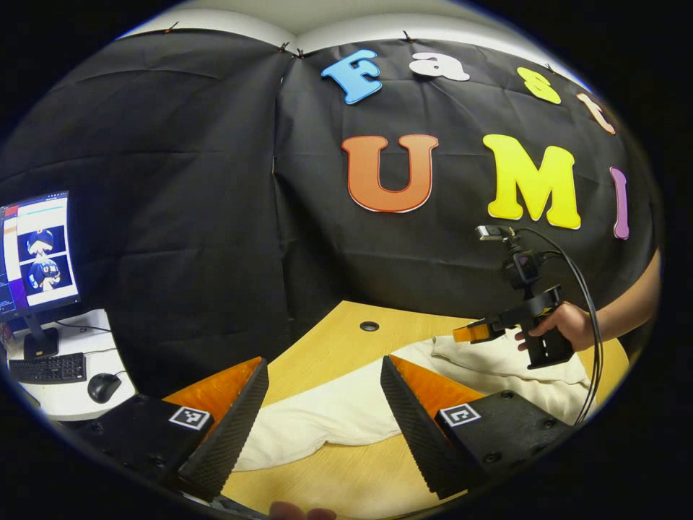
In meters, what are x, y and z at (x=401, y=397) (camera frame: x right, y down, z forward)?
(0.030, 0.080, 0.098)

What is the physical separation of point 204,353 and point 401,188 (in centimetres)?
90.8

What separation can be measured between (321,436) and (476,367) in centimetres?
31.2

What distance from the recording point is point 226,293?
0.679 meters

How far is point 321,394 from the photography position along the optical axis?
1.047 ft

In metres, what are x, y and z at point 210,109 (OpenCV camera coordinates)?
(-0.437, -0.581, 0.510)

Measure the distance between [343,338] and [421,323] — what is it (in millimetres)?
219

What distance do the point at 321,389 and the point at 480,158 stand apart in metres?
0.755

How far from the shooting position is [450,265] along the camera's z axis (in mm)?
630

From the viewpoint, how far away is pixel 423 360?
1.318 ft

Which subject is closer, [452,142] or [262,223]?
[452,142]

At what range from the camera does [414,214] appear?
2.145 ft

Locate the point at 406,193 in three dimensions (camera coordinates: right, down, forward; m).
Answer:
(0.184, -0.228, 0.655)

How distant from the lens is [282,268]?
812mm

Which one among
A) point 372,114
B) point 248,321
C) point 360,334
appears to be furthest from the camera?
point 248,321

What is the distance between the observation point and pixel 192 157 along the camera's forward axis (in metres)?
0.528

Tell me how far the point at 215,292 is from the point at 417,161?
2.595 feet

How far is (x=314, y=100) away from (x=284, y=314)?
0.936 meters

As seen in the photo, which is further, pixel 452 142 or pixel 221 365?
pixel 221 365

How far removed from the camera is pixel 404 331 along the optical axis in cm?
54.0

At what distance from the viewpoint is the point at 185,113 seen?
0.456 meters

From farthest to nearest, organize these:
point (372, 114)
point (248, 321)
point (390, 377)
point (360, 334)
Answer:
point (248, 321)
point (372, 114)
point (360, 334)
point (390, 377)

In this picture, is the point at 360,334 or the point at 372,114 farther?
the point at 372,114
